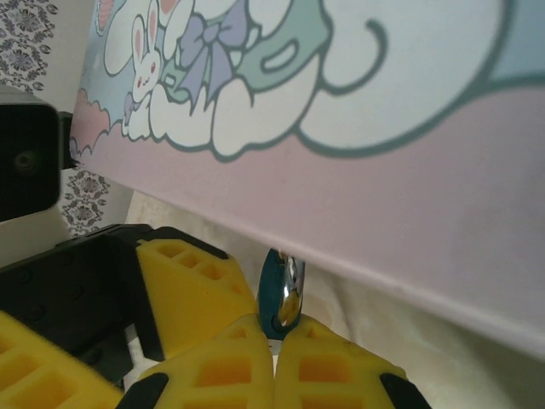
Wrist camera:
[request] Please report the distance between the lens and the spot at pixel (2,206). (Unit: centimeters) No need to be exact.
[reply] 12 cm
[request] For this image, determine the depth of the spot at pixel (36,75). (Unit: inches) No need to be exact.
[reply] 21 in
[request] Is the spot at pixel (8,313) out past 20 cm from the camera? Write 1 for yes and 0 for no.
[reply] 0
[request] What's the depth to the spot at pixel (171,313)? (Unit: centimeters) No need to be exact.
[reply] 14 cm
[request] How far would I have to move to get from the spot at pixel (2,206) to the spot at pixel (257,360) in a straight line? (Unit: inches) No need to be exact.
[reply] 4 in
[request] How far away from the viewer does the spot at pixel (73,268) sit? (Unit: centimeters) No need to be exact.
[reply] 14 cm
